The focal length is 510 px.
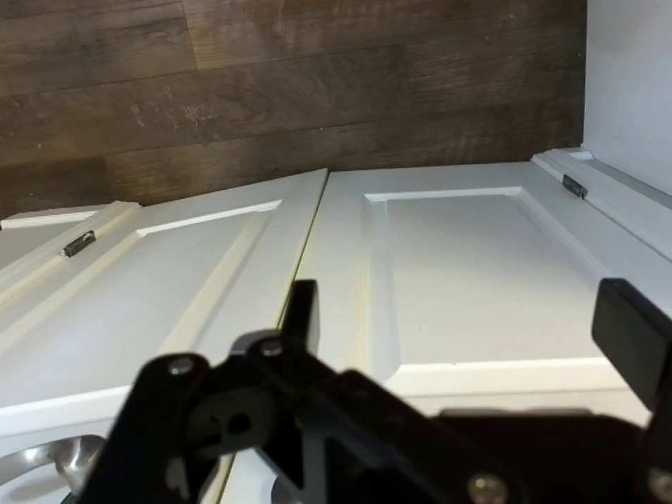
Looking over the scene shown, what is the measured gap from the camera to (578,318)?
51.0 cm

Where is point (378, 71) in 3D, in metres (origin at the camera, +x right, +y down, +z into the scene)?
(0.093, -0.393, 1.117)

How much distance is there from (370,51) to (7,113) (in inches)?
32.57

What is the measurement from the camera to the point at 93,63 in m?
1.148

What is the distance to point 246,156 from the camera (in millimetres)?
1204

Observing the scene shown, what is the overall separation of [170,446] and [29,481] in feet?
1.189

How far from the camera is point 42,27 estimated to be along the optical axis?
1128 mm

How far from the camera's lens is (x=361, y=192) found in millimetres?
1019

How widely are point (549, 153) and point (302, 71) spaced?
1.880ft

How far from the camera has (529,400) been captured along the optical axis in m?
0.418

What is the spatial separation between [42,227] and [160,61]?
44.9 centimetres

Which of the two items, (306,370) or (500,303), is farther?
(500,303)

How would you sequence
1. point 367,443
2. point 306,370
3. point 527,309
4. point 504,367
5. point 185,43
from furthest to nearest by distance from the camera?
point 185,43, point 527,309, point 504,367, point 306,370, point 367,443

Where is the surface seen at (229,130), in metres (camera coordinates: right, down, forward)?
(-0.240, -0.277, 1.184)

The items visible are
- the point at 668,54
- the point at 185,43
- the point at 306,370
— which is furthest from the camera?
the point at 185,43

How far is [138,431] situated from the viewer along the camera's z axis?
0.297 ft

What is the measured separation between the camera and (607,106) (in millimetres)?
988

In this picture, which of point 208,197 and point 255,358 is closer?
point 255,358

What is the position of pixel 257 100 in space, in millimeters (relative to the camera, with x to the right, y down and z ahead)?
(-174, -338, 1156)

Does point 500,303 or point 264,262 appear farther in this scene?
point 264,262

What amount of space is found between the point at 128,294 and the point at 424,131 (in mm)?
736

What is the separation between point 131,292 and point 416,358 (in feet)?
1.356

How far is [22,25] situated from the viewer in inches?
44.48
